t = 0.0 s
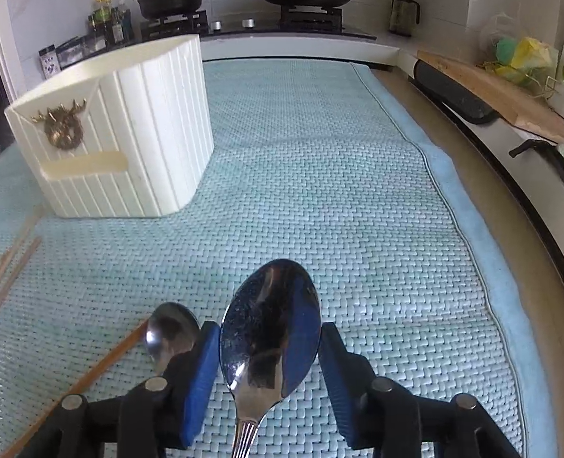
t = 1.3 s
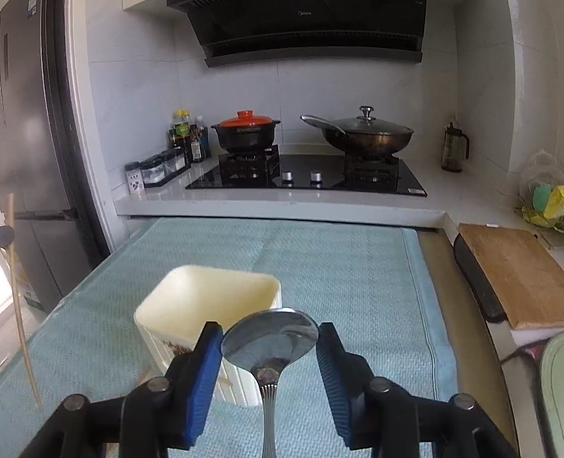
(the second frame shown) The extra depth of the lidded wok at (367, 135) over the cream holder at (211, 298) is 410 mm.
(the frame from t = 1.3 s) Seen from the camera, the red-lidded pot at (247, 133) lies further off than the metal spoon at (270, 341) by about 847 mm.
